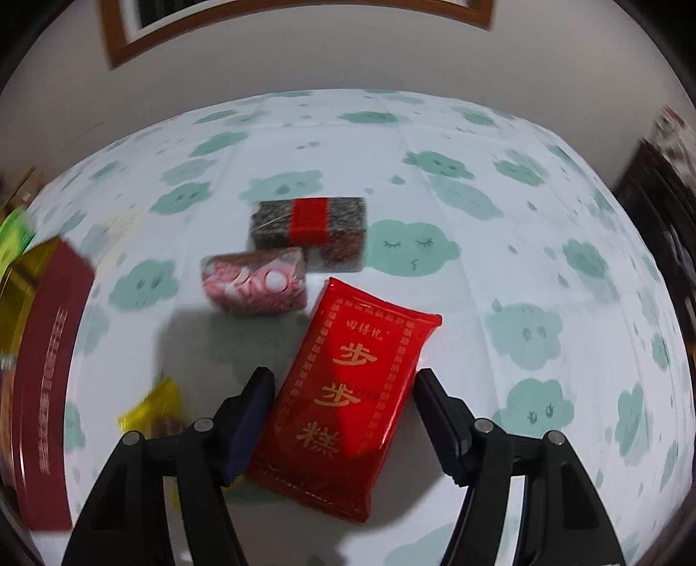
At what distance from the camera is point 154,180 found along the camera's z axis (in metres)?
0.215

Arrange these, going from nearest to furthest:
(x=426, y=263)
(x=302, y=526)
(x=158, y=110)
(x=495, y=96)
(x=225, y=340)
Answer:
(x=302, y=526)
(x=225, y=340)
(x=426, y=263)
(x=158, y=110)
(x=495, y=96)

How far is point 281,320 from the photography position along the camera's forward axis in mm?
139

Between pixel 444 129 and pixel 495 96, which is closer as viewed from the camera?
pixel 444 129

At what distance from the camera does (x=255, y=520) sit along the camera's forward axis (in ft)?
0.290

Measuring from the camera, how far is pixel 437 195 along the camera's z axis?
0.631 feet

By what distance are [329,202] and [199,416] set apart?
0.424 feet

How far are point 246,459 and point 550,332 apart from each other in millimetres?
182

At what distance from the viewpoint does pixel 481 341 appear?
13.4 cm

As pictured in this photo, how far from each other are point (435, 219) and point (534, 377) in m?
0.126

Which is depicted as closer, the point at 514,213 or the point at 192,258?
the point at 192,258

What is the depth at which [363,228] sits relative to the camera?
125mm

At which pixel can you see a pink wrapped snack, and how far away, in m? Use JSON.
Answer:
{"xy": [255, 283], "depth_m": 0.114}

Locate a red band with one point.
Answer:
(309, 229)

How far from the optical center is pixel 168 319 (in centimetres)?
13.8

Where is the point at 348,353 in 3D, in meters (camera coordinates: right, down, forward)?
(0.002, 0.023, 0.115)

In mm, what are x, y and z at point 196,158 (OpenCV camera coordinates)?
(-160, -155, 229)

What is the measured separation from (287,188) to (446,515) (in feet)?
0.772

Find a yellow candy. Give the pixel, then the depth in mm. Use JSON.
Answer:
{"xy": [152, 413], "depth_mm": 94}

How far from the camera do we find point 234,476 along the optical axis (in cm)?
6.5

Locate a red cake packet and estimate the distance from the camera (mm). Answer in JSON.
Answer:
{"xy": [348, 392], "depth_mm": 106}
